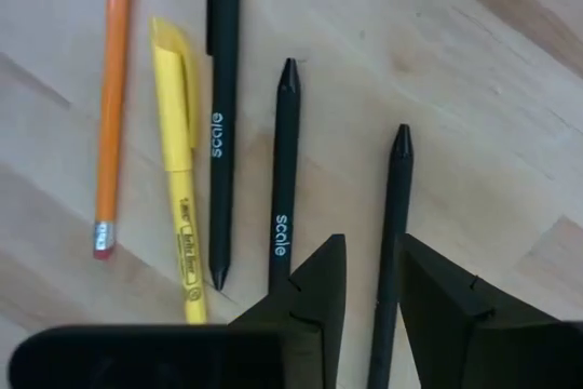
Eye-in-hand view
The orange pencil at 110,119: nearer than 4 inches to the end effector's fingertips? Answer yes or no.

No

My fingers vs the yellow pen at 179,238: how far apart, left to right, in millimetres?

Left 82 millimetres

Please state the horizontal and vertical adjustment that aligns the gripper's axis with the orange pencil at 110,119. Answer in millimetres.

Left 113 millimetres, then up 32 millimetres

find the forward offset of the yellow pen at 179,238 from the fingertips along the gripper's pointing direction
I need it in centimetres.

4.3 centimetres

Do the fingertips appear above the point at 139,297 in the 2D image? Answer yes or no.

Yes

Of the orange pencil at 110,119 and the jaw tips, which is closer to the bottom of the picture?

The jaw tips

